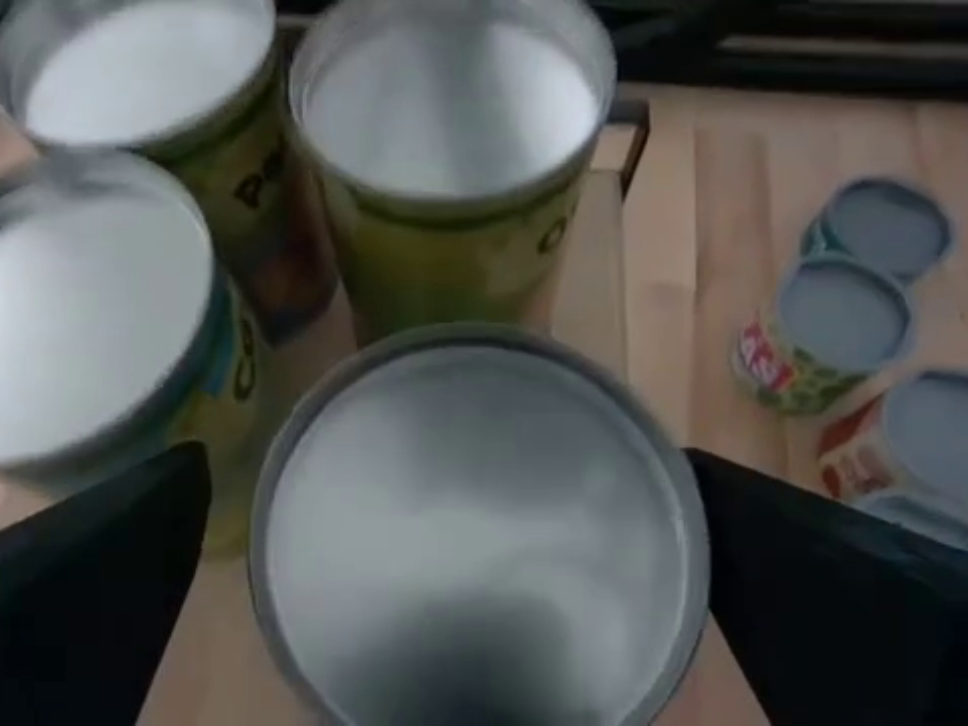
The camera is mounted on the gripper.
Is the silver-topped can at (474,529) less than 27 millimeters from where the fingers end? yes
